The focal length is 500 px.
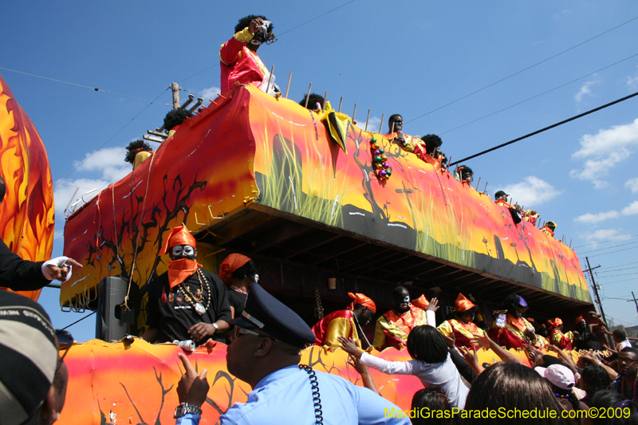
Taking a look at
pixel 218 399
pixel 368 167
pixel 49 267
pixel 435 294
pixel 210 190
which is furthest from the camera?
pixel 435 294

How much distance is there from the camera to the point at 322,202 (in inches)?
235

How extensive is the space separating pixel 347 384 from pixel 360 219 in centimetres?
454

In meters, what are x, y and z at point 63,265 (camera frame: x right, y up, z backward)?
(-1.35, -0.28, -2.63)

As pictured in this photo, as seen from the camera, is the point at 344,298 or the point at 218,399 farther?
the point at 344,298

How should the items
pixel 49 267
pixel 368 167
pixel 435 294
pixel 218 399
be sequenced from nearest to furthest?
1. pixel 49 267
2. pixel 218 399
3. pixel 368 167
4. pixel 435 294

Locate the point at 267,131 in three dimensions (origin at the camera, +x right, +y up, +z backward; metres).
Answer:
(-0.58, 0.92, -5.67)

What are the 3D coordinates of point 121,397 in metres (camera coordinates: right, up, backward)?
(-1.22, -1.14, -3.07)

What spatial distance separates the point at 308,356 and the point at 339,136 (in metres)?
3.21

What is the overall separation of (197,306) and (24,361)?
136 inches

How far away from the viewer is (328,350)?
177 inches

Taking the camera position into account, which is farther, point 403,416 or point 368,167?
point 368,167

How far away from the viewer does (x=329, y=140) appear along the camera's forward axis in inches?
255

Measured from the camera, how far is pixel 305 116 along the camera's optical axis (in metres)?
6.32

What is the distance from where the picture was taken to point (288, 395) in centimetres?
168

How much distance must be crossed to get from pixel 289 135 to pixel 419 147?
3.51 metres

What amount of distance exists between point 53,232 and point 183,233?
1159 mm

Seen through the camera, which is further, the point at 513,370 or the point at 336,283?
the point at 336,283

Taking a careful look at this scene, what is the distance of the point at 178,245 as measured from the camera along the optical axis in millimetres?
4895

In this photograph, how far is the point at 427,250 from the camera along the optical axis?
762 cm

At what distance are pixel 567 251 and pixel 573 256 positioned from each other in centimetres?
33

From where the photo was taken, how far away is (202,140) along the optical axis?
621 cm

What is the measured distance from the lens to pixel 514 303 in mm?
8461
